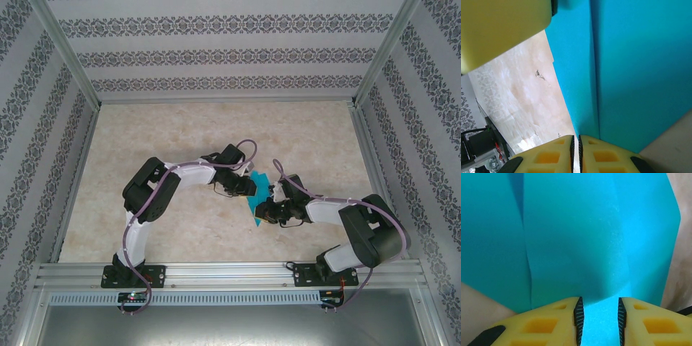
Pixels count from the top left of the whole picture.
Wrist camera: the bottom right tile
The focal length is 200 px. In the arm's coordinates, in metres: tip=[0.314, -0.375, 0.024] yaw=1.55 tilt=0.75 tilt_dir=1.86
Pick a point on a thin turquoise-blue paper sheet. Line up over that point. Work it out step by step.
Thin turquoise-blue paper sheet: at (577, 212)
Spot straight below the gripper: (592, 300)
Gap right in the image ≈ -0.008 m
Gap up in the image ≈ 0.045 m
Image right, in the arm's axes = (cos(yaw), sin(yaw)) = (cos(1.55), sin(1.55)) = (0.021, 1.000)
Image up, in the arm's axes = (-sin(yaw), cos(yaw)) = (-1.000, 0.021)
Move = gap right × image right + gap up × image up = -0.008 × (0.021, 1.000) + 0.045 × (-1.000, 0.021) = (-0.045, -0.007) m
New position = tip + move = (0.314, -0.375) + (-0.045, -0.007) = (0.269, -0.382) m
Length of the move = √((-0.045)² + (-0.007)²) = 0.046 m
Already lined up (within 0.02 m)? 0.046 ≥ 0.02, so no
